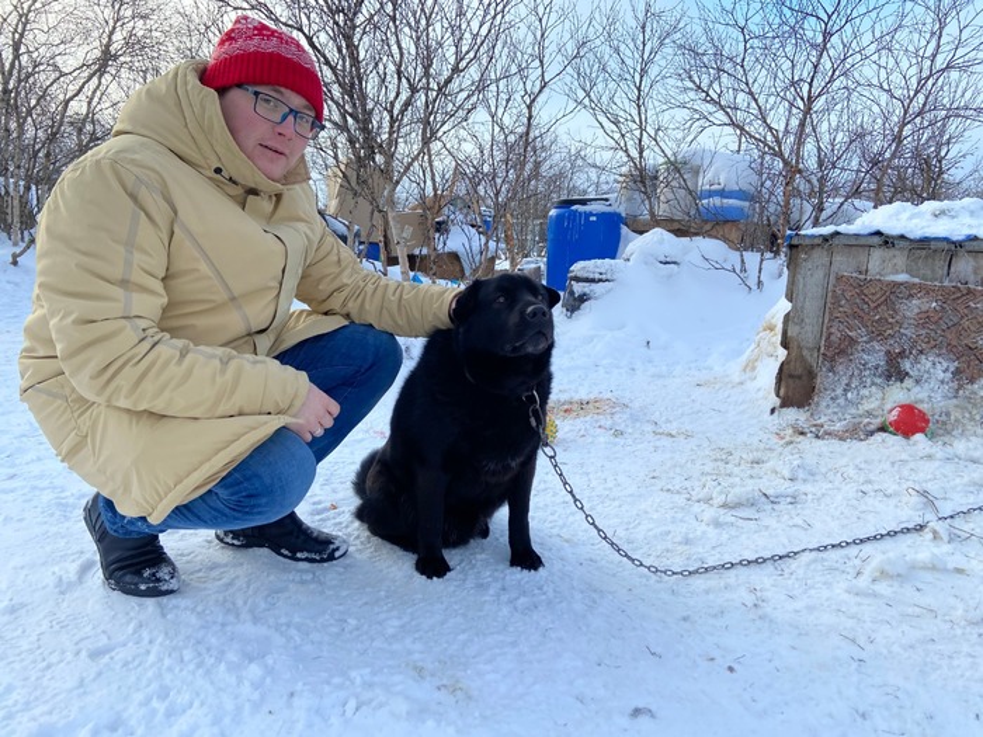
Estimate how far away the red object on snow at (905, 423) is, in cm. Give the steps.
Endpoints: (885, 420), (930, 420)
Real size ≈ 21.1 cm
Size in pixels = 930 - 885 = 45 px
Focal length ≈ 640 px
Depth = focal length · real size / size in pixels = 640 · 21.1 / 45 = 300.1 cm
